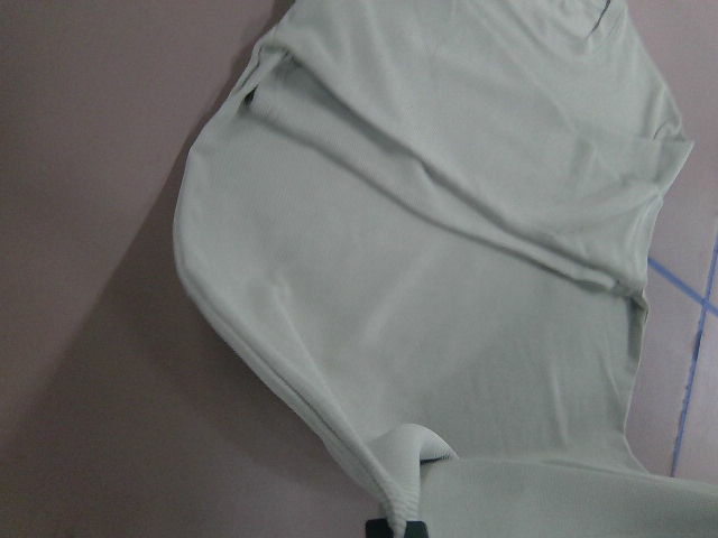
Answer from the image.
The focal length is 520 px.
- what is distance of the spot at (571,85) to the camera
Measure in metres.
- 0.550m
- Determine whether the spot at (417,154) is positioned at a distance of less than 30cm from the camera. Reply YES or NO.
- NO
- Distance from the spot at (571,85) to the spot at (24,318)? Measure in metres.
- 0.535m
